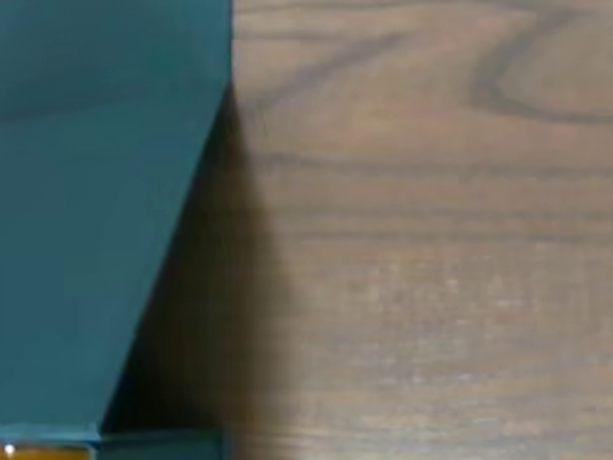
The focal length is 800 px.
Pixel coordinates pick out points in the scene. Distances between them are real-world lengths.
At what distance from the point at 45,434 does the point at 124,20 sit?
22.2 cm

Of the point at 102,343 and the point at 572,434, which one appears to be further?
the point at 102,343

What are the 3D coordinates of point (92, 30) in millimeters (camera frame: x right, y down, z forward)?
(-107, -102, 449)

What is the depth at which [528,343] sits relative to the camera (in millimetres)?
309

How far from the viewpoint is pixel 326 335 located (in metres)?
0.354

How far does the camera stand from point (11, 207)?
41.2 cm

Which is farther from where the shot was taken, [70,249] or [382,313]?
[70,249]

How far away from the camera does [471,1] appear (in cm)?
34.7

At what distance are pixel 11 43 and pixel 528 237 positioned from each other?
310mm

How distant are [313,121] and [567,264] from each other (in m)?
0.135

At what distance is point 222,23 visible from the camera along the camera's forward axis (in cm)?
40.8

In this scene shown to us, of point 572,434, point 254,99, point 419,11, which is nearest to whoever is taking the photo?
point 572,434

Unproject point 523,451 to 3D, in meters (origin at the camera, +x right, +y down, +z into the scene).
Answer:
(0.086, 0.088, 0.302)

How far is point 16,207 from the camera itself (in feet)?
1.345

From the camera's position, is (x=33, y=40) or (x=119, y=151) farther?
(x=33, y=40)

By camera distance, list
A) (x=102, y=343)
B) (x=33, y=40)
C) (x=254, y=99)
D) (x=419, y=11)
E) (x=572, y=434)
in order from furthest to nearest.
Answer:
1. (x=33, y=40)
2. (x=254, y=99)
3. (x=419, y=11)
4. (x=102, y=343)
5. (x=572, y=434)

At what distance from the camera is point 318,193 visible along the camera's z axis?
1.206 ft

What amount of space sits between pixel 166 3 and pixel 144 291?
0.545 ft

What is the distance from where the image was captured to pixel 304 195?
0.371 meters

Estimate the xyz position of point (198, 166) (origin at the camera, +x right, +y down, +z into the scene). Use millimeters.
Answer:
(-46, -27, 371)

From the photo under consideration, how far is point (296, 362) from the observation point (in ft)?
1.177

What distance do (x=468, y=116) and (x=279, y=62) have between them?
10.0cm

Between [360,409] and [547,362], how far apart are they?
3.31 inches
